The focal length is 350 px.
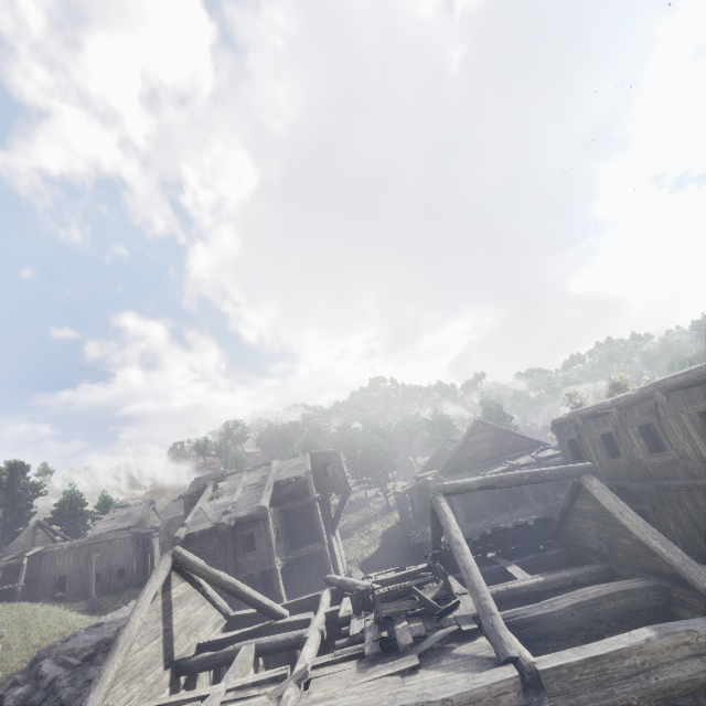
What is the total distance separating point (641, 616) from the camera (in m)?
8.48

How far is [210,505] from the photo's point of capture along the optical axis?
21969mm

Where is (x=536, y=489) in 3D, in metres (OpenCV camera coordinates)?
(12.73, 9.44, 24.47)

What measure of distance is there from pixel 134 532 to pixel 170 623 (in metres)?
36.4

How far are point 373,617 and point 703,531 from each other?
10.0 meters

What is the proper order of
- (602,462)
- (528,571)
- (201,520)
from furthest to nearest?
(201,520) → (602,462) → (528,571)

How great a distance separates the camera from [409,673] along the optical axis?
7531 mm

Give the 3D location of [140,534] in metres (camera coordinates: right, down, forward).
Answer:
(-25.19, 21.53, 41.88)

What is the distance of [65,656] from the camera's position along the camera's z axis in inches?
776

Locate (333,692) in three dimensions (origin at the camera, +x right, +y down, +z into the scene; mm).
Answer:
(-409, 7192, 7484)

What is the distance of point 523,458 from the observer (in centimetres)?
2416

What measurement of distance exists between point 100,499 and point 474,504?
257 ft

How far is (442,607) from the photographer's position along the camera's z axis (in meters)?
9.73

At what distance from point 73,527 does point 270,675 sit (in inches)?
3034

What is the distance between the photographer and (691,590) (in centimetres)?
793

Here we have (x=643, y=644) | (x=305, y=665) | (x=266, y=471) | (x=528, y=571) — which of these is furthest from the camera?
(x=266, y=471)

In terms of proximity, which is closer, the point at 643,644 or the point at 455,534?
the point at 643,644

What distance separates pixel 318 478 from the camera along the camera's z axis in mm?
25406

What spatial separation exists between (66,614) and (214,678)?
21186mm

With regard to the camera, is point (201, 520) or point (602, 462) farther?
point (201, 520)

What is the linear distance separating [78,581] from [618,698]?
1979 inches

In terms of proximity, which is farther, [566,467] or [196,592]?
[196,592]

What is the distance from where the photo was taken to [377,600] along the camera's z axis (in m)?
9.84
